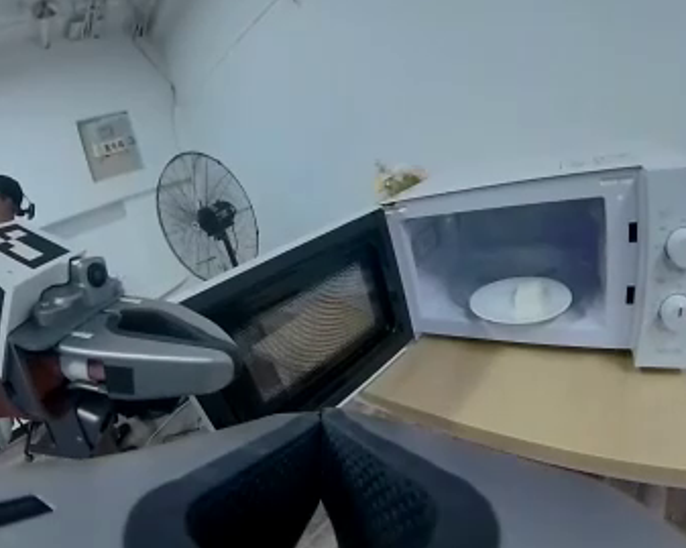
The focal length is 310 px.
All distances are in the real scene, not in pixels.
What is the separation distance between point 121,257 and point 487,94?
2.824 metres

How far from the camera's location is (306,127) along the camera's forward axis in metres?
1.641

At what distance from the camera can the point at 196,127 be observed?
2.414m

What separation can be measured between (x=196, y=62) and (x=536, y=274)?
9.305 feet

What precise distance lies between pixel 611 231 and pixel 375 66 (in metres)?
1.298

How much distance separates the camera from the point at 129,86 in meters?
2.293

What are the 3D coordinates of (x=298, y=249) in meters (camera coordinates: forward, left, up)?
(0.363, 0.053, 0.029)

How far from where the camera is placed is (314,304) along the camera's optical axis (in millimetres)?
401

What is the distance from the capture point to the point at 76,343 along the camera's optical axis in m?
0.135

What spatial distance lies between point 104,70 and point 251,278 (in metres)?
3.388

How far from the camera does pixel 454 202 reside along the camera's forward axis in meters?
0.399

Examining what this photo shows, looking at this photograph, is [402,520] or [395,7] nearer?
[402,520]

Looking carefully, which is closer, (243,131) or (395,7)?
(395,7)

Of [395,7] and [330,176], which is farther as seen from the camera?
[330,176]

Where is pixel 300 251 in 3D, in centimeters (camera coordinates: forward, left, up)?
(36.7, 5.1, 2.7)

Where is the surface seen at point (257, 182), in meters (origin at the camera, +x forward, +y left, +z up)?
(2.132, 0.621, 0.668)

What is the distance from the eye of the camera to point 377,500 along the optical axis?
7.7 centimetres

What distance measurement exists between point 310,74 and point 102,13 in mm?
2495

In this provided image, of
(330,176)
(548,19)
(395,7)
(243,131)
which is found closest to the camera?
(548,19)

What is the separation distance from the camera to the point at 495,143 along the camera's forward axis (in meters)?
1.046

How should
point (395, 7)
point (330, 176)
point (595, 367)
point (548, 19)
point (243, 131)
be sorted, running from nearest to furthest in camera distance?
1. point (595, 367)
2. point (548, 19)
3. point (395, 7)
4. point (330, 176)
5. point (243, 131)

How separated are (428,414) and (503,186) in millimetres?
305

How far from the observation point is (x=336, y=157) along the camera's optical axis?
159.0 cm
